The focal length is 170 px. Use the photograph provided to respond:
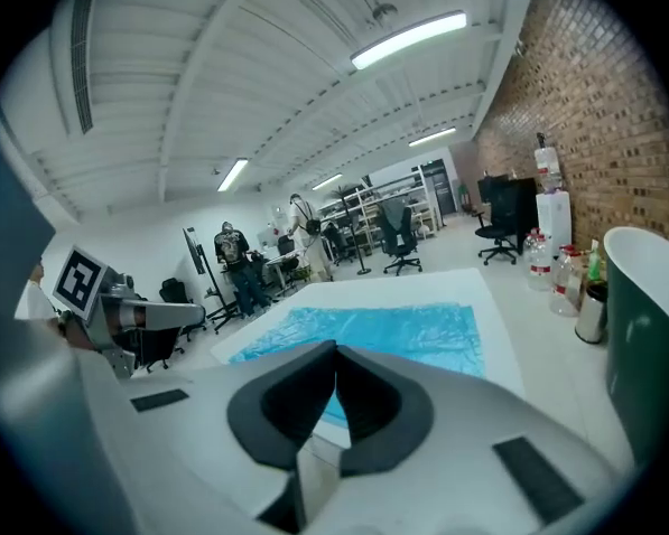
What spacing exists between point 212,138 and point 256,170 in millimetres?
1561

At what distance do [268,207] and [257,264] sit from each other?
80.54 inches

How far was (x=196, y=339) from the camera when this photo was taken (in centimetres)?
218.6

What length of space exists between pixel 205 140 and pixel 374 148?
3965 mm

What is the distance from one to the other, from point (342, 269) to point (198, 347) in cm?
315.7

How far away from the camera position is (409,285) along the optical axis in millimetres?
547

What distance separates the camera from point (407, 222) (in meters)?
2.167

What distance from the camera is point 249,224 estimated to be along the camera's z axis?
3.813m

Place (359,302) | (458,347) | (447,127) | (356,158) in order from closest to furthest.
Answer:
(458,347)
(359,302)
(447,127)
(356,158)

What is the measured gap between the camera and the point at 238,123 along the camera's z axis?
1676 mm

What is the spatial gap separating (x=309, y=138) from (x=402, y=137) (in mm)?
2484

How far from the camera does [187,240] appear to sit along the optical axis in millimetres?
2011

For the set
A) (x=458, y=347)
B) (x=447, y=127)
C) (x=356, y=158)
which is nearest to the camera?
(x=458, y=347)

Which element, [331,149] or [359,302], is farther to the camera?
[331,149]

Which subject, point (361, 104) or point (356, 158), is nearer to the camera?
point (361, 104)

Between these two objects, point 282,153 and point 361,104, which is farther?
point 282,153

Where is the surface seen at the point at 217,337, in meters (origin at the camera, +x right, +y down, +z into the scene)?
(-1.765, 1.085, 2.154)

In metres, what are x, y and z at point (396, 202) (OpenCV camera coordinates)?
(0.850, -0.896, 2.130)

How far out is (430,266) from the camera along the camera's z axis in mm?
2366

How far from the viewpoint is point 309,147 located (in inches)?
120.63

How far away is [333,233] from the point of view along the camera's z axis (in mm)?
4152

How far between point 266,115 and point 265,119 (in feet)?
0.248

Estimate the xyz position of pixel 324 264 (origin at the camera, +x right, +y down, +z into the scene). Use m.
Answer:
(-0.187, -0.052, 3.105)
